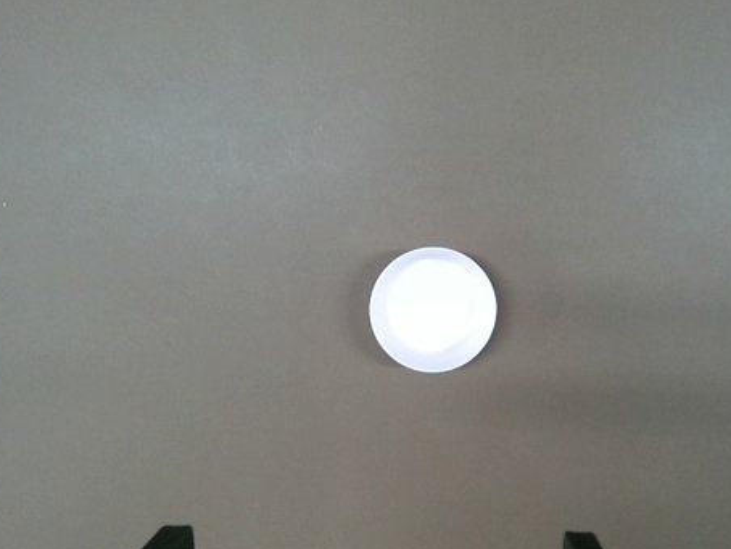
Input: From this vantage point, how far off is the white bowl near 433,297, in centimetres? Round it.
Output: 63 centimetres, roughly.
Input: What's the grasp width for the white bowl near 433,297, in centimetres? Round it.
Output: About 12 centimetres.
